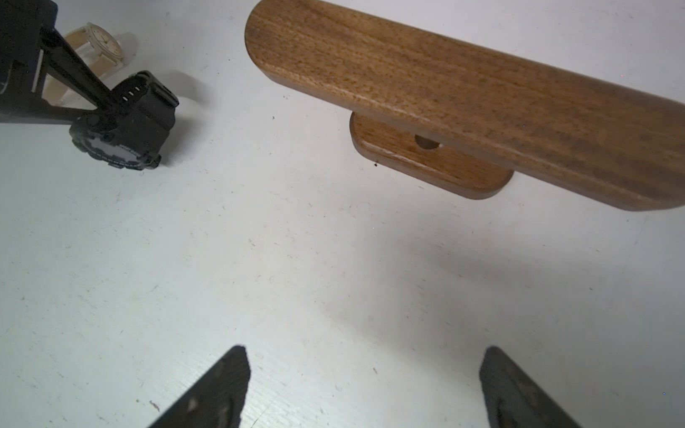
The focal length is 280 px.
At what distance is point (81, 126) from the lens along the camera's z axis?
216mm

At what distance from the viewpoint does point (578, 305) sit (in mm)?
180

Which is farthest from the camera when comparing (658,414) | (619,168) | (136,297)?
(136,297)

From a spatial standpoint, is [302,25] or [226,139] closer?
[302,25]

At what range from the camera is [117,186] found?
0.854 ft

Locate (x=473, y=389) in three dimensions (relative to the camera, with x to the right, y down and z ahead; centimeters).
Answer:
(8.4, 10.3, 17.8)

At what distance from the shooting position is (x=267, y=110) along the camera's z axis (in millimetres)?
258

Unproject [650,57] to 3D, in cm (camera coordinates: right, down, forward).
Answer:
(26.1, -12.4, 21.7)

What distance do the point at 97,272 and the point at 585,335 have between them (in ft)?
1.183

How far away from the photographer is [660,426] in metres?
0.158

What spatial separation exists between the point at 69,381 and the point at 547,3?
1.605 ft

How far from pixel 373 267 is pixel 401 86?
0.385ft

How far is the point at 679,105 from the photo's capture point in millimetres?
119

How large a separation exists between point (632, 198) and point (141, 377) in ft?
1.026

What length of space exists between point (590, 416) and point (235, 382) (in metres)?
0.206

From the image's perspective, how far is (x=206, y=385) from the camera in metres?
0.080

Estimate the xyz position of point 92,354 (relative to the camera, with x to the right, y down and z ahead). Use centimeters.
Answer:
(-18.3, 9.6, 22.4)

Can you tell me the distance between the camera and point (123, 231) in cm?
24.7

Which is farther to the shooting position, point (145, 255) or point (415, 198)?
point (145, 255)

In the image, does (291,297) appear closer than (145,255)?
Yes

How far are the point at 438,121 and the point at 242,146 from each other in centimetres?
17.6

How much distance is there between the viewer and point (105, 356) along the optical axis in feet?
0.728

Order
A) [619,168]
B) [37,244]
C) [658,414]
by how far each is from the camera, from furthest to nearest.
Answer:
[37,244] > [658,414] > [619,168]
